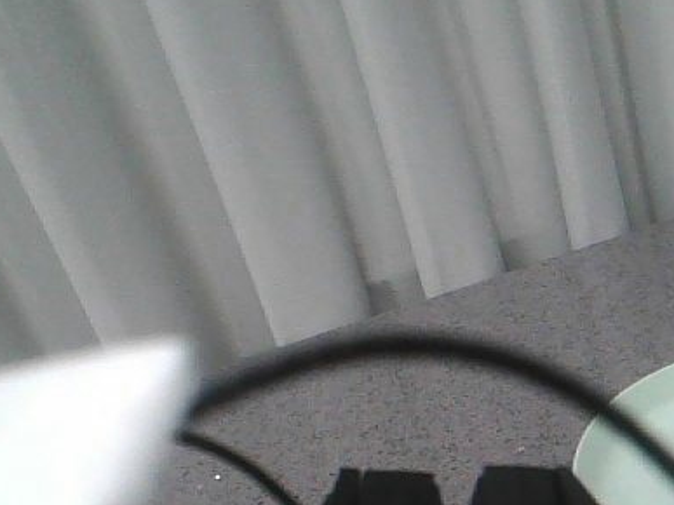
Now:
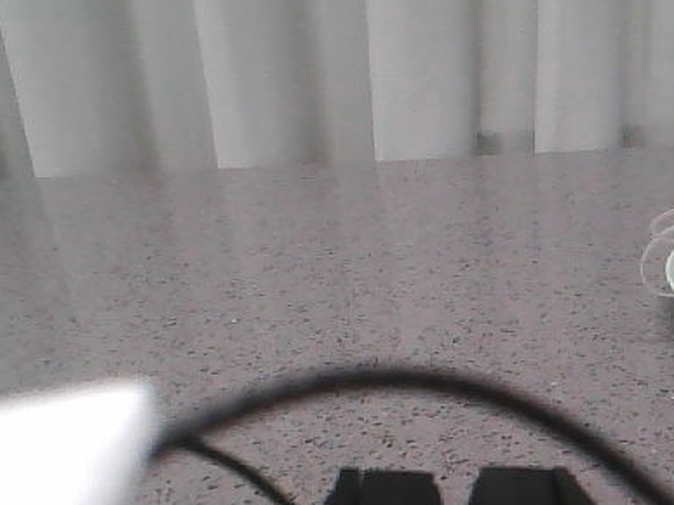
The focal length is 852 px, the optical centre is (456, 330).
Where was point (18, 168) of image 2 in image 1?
out of view
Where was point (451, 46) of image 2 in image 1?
[320, 225]
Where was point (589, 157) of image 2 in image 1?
[477, 295]
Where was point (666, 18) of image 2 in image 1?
[511, 145]
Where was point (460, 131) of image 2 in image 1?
[350, 296]
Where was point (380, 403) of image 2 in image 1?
out of view
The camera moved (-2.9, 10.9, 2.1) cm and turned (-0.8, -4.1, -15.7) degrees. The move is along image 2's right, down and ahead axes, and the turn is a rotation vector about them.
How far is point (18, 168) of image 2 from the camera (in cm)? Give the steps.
In image 1: out of view, so can't triangulate
Estimated depth ≈ 72.8 cm
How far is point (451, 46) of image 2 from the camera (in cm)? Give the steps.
In image 1: (320, 225)
Lens distortion: small
With the camera's turn undone = (320, 225) rotated by (0.8, 4.1, 15.7) degrees = (416, 189)
Parallax in y = 189 - 46 = 143 px
Pixels from centre = 189 - 330 = -141 px
Depth = (focal length × move down - pixels from centre × move ahead) / parallax = (852 × 10.9 - (-141) × 2.1) / 143 = (9286.8 - (-296.1)) / 143 = 9582.9 / 143 = 67.0 cm
